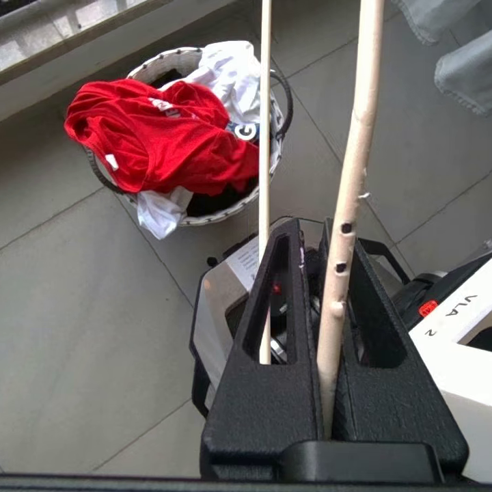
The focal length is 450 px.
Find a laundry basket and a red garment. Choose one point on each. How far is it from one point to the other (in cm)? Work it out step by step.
Laundry basket: pixel (180, 59), depth ≈ 92.4 cm
Red garment: pixel (147, 125), depth ≈ 84.3 cm
Difference in the image plane ≈ 16.8 cm
Depth difference = 92.4 - 84.3 = 8.1 cm
Straight-line distance = √(difference in the image plane² + depth difference²) = √(16.8² + 8.1²) = 18.7 cm
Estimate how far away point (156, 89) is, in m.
0.88
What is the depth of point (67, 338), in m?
1.15
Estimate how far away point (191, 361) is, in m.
1.23
